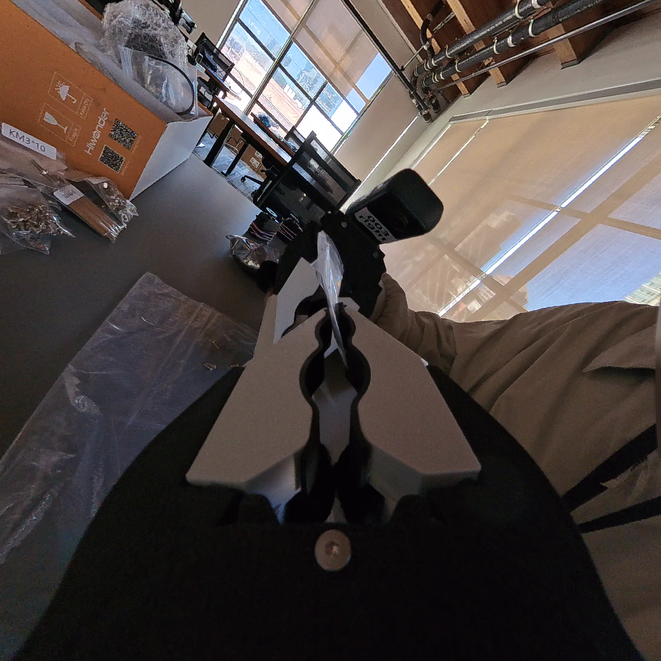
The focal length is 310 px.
Measured from the camera, the farther of the spot at pixel x=73, y=99 and the spot at pixel x=623, y=26 is the spot at pixel x=623, y=26.
The picture puts the spot at pixel x=305, y=212 at a depth of 2.31 m.
Seen from the camera, the spot at pixel x=422, y=242 lies further off than the spot at pixel x=570, y=300 by about 1.87 m.
From the look of it, the spot at pixel x=584, y=208 is 2.01 m from the camera.
From the lens, the spot at pixel x=555, y=183 is about 2.35 m away.
